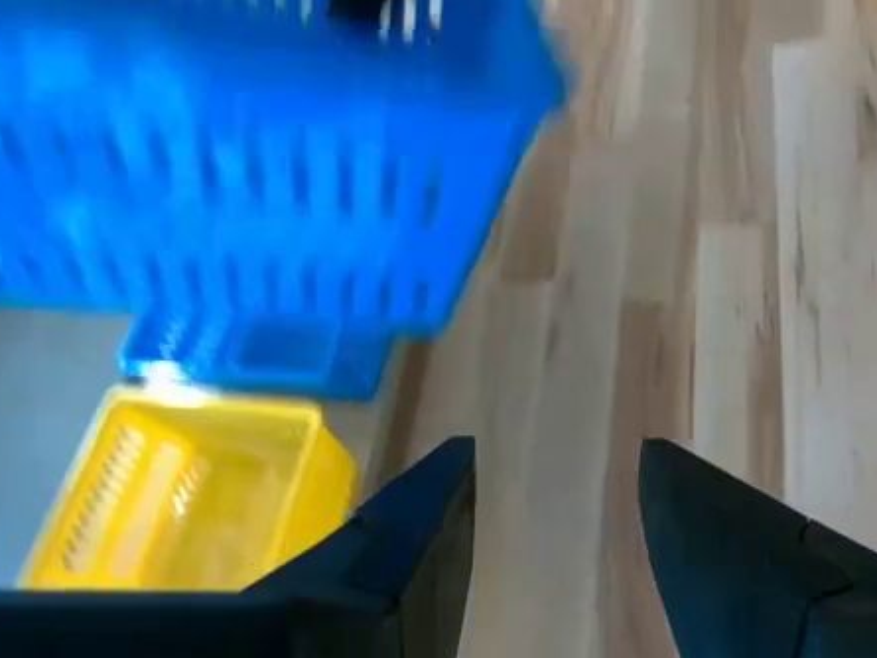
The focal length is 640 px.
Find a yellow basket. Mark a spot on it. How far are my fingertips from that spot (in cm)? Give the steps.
Where the fingertips would meet: pixel (570, 470), depth ~ 11.0 cm
Yellow basket: pixel (211, 483), depth ~ 38.7 cm
Forward = object depth - fingertip depth = 38.7 - 11.0 = 27.7 cm
Right of the fingertips ~ -19.2 cm
Down from the fingertips ~ 5.7 cm
Straight-line distance = sqrt(forward**2 + right**2 + down**2) = sqrt(27.7**2 + (-19.2)**2 + 5.7**2) = 34.2 cm
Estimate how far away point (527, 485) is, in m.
0.354
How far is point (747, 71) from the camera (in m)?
0.426
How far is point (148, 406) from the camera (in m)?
0.357
